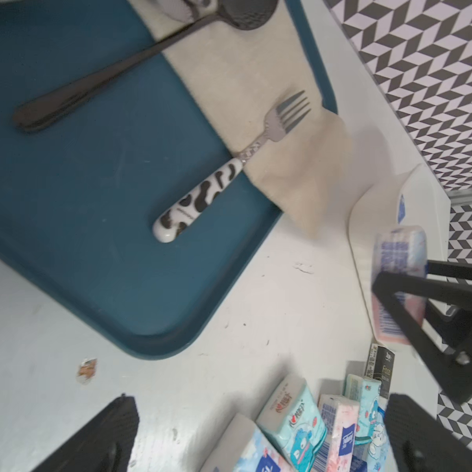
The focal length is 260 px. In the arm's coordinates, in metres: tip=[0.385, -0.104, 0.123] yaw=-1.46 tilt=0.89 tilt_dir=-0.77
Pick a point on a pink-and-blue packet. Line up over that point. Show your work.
Pink-and-blue packet: pixel (397, 249)
Where the gripper would land: (137, 341)
Gap right in the picture ~ 0.148 m
Gap up in the picture ~ 0.055 m
Picture right, in the arm's axes = (cos(yaw), sin(yaw)) = (cos(-1.46), sin(-1.46)) = (0.111, -0.994)
Picture up, in the arm's axes = (-sin(yaw), cos(yaw)) = (0.994, 0.111)
Move = gap right * picture right + gap up * picture up = 0.148 * (0.111, -0.994) + 0.055 * (0.994, 0.111) = (0.071, -0.141) m
Target = tip + move = (0.385, -0.104) + (0.071, -0.141) = (0.456, -0.245) m
Distance to move = sqrt(0.071**2 + (-0.141)**2) = 0.158 m
Lined up already (within 0.02 m)? 0.158 >= 0.02, so no
